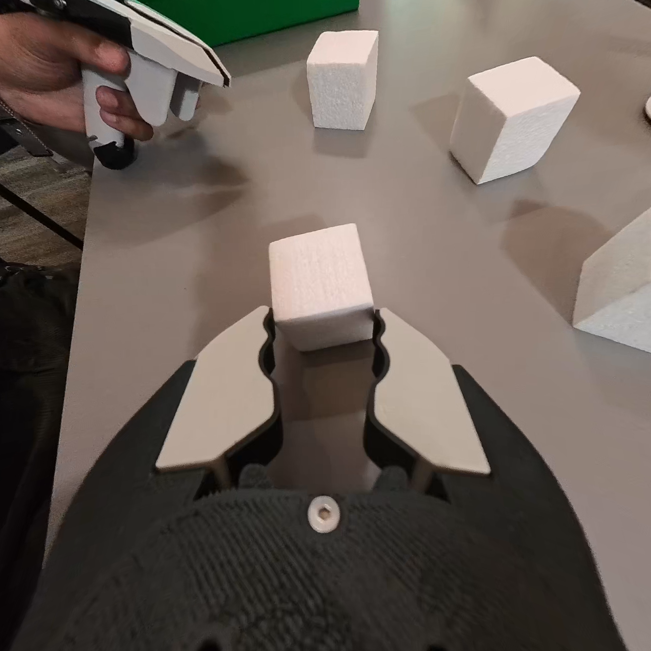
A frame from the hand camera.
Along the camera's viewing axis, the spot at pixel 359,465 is fifteen centimetres out.
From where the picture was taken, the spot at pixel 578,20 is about twenty-eight centimetres away.
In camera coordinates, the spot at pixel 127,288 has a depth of twenty-one centimetres.
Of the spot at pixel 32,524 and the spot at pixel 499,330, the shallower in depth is the spot at pixel 499,330.
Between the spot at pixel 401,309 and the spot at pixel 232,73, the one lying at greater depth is the spot at pixel 232,73.
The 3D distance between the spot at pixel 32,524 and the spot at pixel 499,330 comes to thirty-four centimetres.
